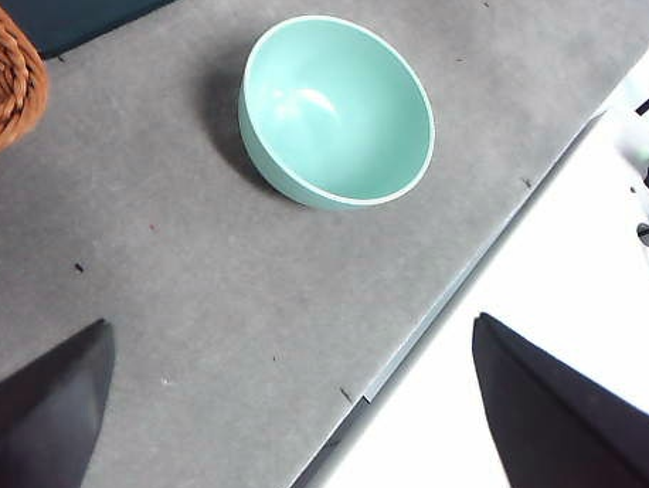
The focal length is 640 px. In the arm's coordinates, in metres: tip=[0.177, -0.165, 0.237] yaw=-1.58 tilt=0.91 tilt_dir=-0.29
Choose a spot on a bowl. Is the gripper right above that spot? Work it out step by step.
Bowl: pixel (333, 107)
Spot straight below the gripper: (142, 453)
Offset right in the picture ≈ 0.099 m
Offset up in the picture ≈ 0.214 m
Picture right, in the arm's axes = (cos(yaw), sin(yaw)) = (cos(-1.58), sin(-1.58)) = (-0.009, -1.000)
Picture up, in the arm's axes = (-sin(yaw), cos(yaw)) = (1.000, -0.009)
Move = offset right × picture right + offset up × picture up = 0.099 × (-0.009, -1.000) + 0.214 × (1.000, -0.009) = (0.213, -0.101) m
Goal = tip + move = (0.177, -0.165) + (0.213, -0.101) = (0.390, -0.266) m
Distance to move = √(0.213² + (-0.101)²) = 0.236 m
Lined up (within 0.02 m)? 0.236 ≥ 0.02, so no
